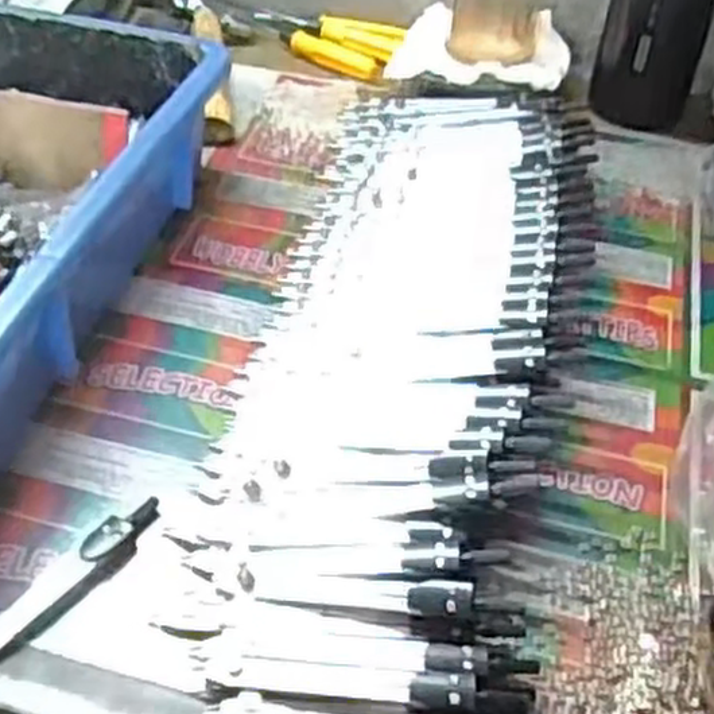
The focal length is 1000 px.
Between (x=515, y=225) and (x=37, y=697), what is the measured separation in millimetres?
325

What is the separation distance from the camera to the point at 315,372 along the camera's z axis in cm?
46.5

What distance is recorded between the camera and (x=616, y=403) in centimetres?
49.0

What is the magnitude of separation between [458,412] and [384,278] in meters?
0.114

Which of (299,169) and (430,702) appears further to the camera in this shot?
(299,169)

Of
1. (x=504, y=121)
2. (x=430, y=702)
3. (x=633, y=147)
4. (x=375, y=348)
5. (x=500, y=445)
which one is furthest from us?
(x=633, y=147)

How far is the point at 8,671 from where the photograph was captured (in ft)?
1.166

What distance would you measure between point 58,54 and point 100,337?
0.197 meters

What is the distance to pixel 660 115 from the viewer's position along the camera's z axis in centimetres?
68.7

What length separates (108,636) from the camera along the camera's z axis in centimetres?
37.0

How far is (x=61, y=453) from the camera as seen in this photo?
0.435 meters

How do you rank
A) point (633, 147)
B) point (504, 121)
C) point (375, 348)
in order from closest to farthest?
point (375, 348)
point (504, 121)
point (633, 147)

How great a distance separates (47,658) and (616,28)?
1.724 feet

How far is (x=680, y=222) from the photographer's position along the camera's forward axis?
0.608 m

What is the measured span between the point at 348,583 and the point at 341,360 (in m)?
0.125

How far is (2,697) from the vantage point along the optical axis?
13.70 inches

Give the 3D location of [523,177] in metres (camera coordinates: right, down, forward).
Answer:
(0.091, -0.098, 0.557)

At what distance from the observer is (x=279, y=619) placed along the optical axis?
368 millimetres

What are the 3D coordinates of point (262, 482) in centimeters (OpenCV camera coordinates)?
(-4.0, 5.3, 41.8)

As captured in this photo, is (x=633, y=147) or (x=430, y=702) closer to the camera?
(x=430, y=702)

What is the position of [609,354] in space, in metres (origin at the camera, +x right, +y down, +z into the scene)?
(0.128, -0.001, 0.517)

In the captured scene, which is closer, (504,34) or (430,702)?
(430,702)

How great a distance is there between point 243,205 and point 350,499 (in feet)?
0.802
